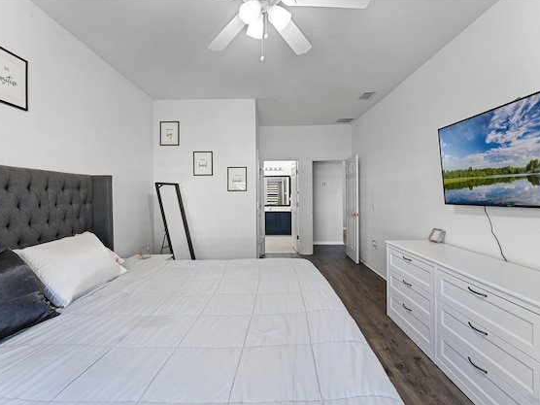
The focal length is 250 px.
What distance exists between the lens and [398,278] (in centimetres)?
246

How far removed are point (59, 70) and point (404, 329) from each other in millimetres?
3815

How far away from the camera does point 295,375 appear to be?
0.84 metres

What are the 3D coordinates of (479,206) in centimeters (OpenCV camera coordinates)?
(170, 3, 203)

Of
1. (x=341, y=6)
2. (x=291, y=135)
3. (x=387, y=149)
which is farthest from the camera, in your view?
(x=291, y=135)

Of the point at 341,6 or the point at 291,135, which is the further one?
the point at 291,135

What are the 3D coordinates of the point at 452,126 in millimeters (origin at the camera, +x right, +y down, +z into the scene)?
(1590, -664, 2168)

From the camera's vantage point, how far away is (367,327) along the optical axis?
8.03 feet

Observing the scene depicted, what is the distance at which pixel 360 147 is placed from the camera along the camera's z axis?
472 cm

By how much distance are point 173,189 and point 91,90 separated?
1632 mm

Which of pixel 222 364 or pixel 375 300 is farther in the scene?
pixel 375 300

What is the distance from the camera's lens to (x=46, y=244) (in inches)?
59.9

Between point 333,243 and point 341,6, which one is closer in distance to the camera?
point 341,6

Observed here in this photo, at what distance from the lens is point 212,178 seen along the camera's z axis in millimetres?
3735

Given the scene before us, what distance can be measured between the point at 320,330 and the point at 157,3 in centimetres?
241

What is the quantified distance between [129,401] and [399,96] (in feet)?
12.8

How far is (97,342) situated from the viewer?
1023mm

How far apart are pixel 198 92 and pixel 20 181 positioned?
7.89 feet

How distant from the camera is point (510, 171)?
66.7 inches

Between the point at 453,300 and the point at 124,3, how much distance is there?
127 inches

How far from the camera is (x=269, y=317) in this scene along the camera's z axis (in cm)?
124

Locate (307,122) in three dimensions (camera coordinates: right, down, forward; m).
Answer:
(0.76, -1.63, 5.02)

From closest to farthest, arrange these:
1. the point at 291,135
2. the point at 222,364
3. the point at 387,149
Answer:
the point at 222,364, the point at 387,149, the point at 291,135
